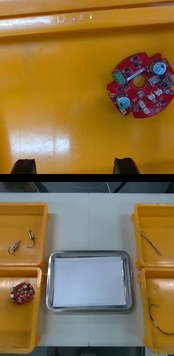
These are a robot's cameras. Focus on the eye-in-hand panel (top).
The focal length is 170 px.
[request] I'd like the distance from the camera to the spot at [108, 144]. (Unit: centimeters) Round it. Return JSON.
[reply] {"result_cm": 28}
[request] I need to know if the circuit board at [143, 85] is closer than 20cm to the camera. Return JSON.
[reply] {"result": false}
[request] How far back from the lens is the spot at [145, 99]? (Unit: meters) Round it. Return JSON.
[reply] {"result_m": 0.25}
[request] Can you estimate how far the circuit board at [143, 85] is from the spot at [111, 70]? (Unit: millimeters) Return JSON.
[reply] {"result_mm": 51}
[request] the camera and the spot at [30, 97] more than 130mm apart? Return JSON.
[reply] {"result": true}
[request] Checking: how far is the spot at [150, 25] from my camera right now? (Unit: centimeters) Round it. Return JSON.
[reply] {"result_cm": 17}
